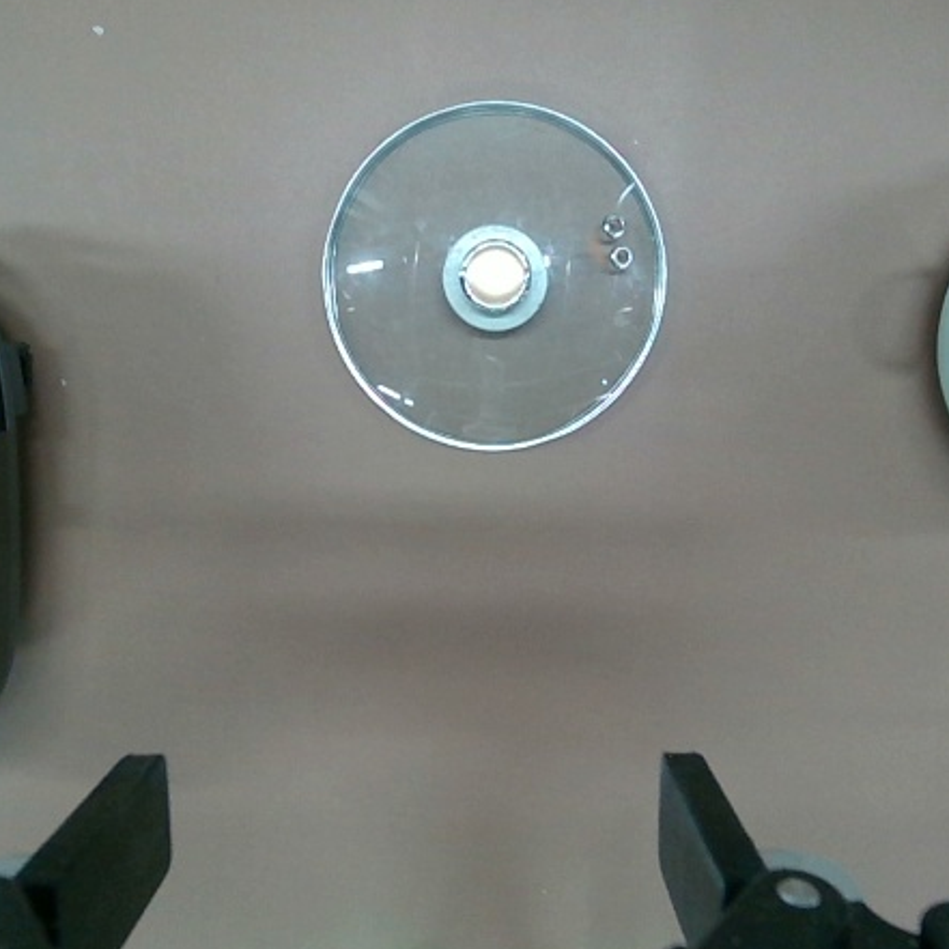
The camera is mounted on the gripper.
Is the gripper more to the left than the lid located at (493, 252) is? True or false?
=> true
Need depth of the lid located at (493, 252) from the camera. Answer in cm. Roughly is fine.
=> 54
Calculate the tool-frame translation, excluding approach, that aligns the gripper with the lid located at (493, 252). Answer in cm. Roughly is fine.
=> right 3 / up 16
